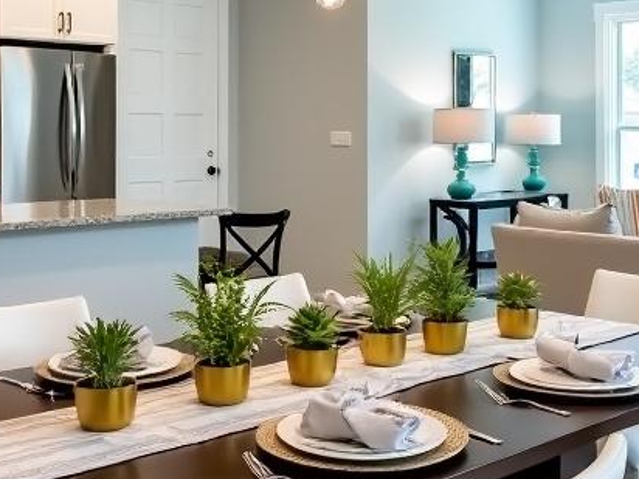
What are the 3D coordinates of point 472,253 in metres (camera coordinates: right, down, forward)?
(1.11, 0.09, 7.41)

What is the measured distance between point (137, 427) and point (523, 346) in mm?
1045

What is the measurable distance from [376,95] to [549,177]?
2373 millimetres

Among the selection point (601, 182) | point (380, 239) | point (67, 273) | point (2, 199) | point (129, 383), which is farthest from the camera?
point (601, 182)

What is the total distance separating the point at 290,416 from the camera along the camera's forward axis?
1.84 meters

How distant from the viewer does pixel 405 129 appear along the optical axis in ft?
24.0

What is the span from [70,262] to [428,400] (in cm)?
216

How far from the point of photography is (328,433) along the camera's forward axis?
5.61 ft

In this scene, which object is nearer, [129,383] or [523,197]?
[129,383]

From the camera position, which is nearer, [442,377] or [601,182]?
[442,377]

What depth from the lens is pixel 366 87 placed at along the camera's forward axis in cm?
697

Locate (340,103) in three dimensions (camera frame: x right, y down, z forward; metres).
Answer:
(0.15, -0.97, 7.10)

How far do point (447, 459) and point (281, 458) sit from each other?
0.26m

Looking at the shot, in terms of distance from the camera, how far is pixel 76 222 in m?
3.72

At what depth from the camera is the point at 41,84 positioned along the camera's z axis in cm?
581

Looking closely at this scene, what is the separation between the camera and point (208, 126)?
738 centimetres

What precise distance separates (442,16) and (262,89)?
1.48 metres

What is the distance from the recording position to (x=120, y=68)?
6687 mm

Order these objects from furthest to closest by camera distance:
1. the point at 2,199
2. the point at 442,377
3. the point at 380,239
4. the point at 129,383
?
the point at 380,239 → the point at 2,199 → the point at 442,377 → the point at 129,383

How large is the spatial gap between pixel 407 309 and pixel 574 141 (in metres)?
6.63

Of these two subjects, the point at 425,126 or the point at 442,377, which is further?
the point at 425,126

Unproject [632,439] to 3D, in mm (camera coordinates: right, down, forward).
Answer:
(813, 515, 2696)

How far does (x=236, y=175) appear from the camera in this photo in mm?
7700
